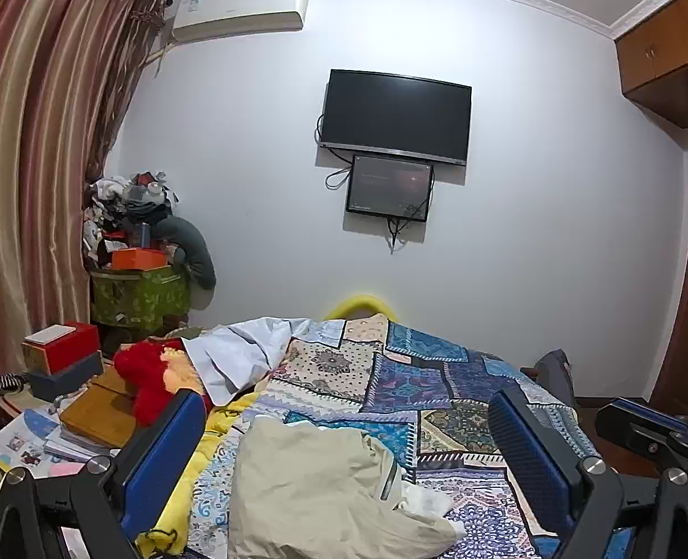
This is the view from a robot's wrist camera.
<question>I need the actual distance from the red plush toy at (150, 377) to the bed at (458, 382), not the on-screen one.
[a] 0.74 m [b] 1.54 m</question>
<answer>a</answer>
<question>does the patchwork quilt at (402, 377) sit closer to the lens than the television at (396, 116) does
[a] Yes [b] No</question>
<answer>a</answer>
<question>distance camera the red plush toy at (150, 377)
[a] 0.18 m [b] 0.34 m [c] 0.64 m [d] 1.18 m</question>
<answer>c</answer>
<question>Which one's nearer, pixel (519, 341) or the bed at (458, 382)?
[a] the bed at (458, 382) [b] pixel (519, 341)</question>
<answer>a</answer>
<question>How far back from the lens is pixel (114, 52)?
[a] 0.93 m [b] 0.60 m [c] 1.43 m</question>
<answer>c</answer>
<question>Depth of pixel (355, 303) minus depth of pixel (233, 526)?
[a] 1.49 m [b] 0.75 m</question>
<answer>a</answer>
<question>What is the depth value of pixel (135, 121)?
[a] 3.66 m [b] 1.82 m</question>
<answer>b</answer>
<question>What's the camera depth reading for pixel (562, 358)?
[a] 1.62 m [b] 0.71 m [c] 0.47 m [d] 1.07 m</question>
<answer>a</answer>
